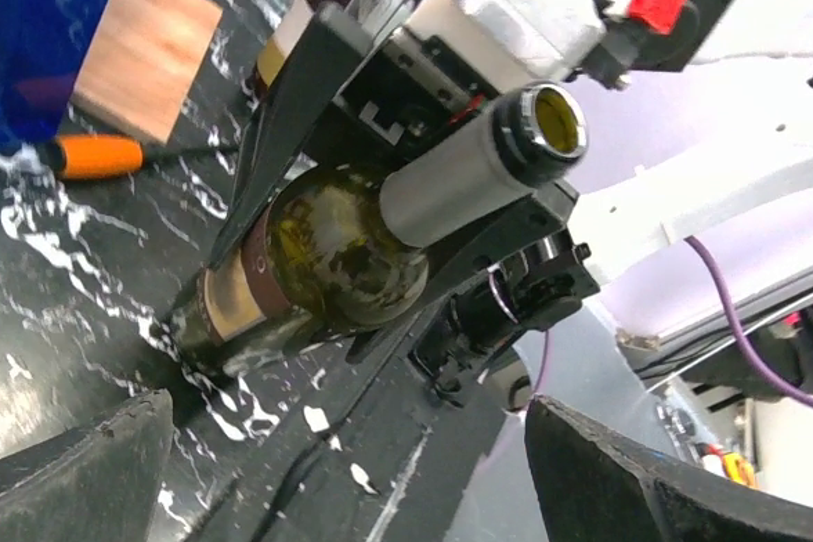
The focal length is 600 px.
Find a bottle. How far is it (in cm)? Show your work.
Position in the image: (324, 273)
Opposite edges: (354, 167), (408, 308)
Size in pixels = sqrt((408 - 354)^2 + (308 - 167)^2) = 151 px
Real size ≈ 6.1 cm
Depth = focal length * real size / size in pixels = 600 * 6.1 / 151 = 24.2 cm
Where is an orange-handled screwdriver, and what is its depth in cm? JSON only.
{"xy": [83, 155], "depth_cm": 39.0}
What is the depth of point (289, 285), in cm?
24.5
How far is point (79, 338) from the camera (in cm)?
35.6
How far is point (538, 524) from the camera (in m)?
0.535
